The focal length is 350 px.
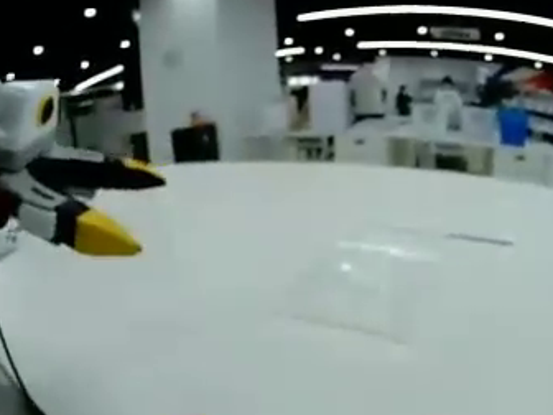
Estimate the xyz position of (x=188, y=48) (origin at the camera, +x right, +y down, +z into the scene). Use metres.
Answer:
(-0.785, -1.402, 2.771)

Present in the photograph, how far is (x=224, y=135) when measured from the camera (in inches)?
115.49

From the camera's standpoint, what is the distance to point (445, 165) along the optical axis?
13.864 ft

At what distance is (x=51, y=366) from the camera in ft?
1.023

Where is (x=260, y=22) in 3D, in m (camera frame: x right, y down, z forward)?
(-0.188, -1.793, 3.029)

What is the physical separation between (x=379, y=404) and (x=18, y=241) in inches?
38.09

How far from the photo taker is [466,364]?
0.272 m

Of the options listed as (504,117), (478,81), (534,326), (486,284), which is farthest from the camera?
(478,81)

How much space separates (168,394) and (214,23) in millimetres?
2931

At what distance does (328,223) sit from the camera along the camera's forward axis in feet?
2.204

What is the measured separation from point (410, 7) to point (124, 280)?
17.343 feet

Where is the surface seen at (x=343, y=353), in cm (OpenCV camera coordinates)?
(6.4, 14.2, 31.6)

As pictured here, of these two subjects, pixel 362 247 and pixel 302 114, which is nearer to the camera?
pixel 362 247

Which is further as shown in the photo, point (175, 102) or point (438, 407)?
point (175, 102)

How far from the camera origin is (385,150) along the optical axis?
240.8 centimetres

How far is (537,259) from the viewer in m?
0.456

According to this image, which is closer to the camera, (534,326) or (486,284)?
(534,326)

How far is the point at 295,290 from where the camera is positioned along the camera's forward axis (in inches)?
17.39

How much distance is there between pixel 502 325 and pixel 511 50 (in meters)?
6.203

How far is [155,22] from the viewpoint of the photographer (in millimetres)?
2830

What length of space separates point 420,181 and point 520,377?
797 mm

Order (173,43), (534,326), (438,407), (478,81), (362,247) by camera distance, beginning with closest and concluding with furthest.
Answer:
(438,407)
(534,326)
(362,247)
(173,43)
(478,81)

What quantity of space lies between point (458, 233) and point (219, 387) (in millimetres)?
507
